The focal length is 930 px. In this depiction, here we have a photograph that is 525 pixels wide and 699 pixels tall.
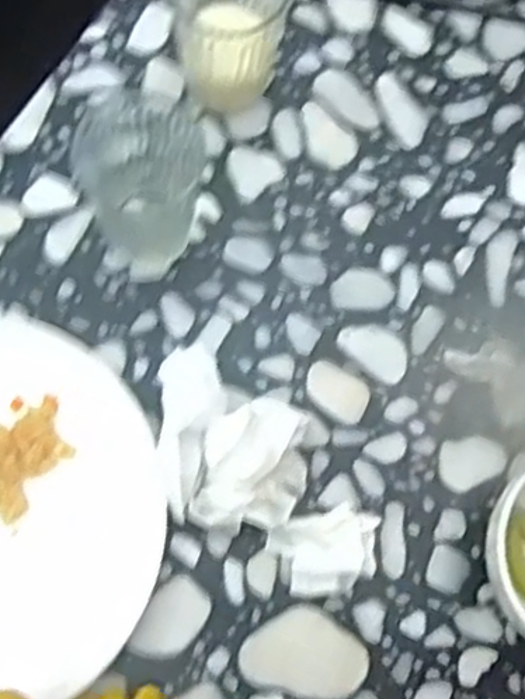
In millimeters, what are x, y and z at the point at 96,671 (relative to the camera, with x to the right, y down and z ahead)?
(-87, 168, 476)

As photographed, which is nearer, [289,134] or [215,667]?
[215,667]

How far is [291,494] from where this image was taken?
509mm

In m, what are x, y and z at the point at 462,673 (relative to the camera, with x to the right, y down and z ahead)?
(0.110, 0.179, 0.508)

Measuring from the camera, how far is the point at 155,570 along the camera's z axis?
502mm

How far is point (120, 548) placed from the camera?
50.4 cm

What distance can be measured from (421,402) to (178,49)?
273 millimetres

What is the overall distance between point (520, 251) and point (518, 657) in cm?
24.3

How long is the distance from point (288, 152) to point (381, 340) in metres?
0.136

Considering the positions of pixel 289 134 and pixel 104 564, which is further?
pixel 289 134

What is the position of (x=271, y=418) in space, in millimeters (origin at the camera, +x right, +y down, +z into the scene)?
(5, 38, 508)

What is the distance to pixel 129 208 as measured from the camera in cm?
57.3

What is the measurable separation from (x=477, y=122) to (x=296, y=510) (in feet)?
0.918

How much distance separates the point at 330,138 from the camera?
0.601 metres

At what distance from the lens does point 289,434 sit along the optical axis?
1.673ft

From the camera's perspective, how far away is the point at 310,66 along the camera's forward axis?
61.2cm

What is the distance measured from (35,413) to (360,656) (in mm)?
226

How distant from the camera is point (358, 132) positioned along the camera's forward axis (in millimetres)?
604

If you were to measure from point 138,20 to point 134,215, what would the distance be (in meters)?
0.138

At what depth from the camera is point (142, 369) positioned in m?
0.543
